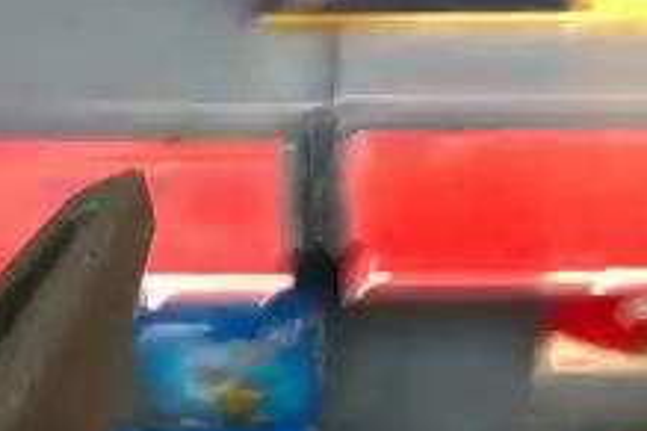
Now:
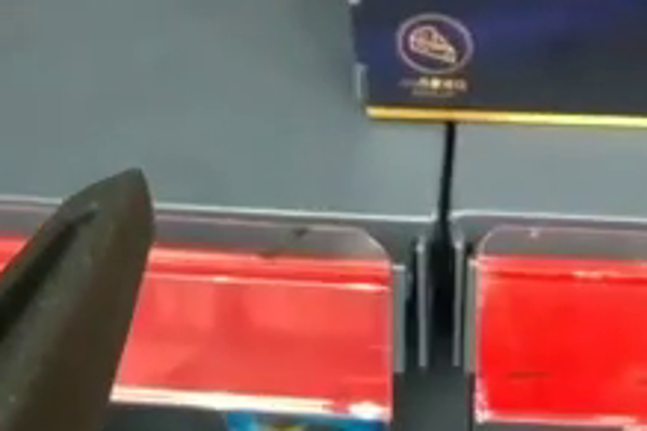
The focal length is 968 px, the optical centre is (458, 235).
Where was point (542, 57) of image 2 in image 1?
out of view
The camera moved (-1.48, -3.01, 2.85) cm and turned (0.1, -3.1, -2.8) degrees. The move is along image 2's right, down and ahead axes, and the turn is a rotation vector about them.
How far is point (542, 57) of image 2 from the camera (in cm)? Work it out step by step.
Same point in image 1: out of view, so can't triangulate
Estimated depth ≈ 21.4 cm
